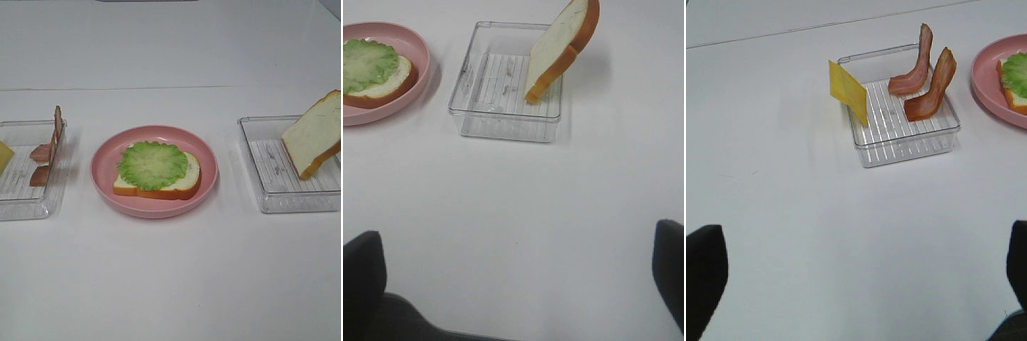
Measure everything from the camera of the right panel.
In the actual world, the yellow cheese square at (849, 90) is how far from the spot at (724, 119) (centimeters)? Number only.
20.5

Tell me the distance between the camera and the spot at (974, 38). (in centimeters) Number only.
60.8

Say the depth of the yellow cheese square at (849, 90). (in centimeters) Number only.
48.4

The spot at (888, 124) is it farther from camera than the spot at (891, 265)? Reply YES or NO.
YES

